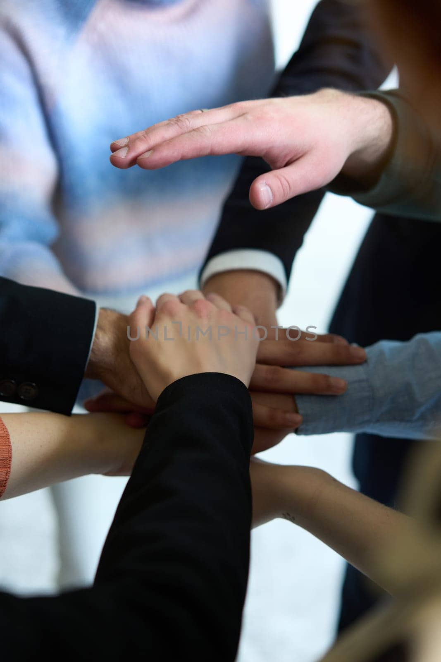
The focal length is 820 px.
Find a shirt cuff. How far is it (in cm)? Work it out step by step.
Position in the image: (248, 263)
Opposite edges: (208, 261), (284, 271)
Apparent size = √((284 − 208)² + (271 − 261)²) = 77 px
Physical size ≈ 7.5 cm
Depth = focal length × physical size ÷ apparent size = 820 × 7.5 ÷ 77 = 79.9 cm
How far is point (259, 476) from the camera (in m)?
0.595
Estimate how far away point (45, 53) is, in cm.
71.4
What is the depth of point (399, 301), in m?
0.816
